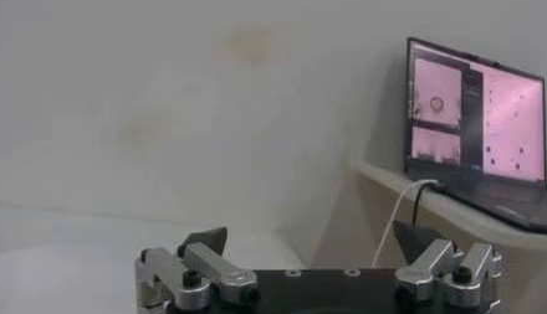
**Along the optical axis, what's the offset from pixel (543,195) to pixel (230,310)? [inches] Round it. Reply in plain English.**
Just about -22 inches.

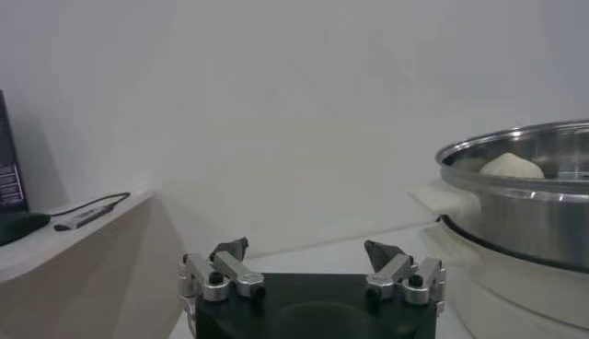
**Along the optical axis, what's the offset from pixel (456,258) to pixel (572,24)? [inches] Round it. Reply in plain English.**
Just about 11 inches.

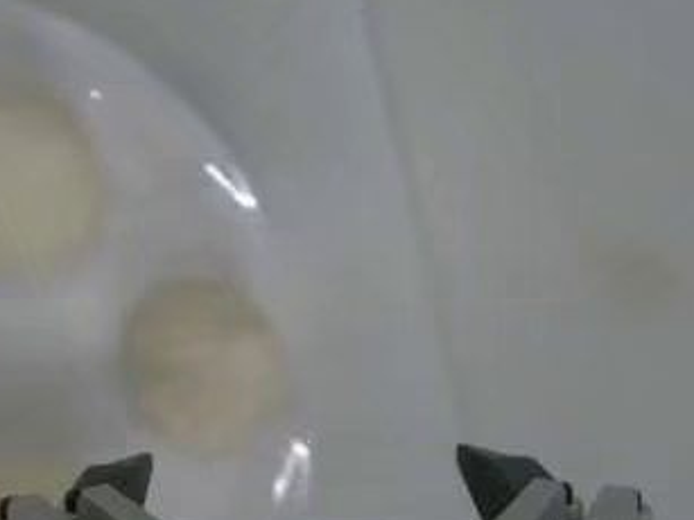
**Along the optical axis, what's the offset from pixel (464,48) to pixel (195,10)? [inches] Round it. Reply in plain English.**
Just about -4 inches.

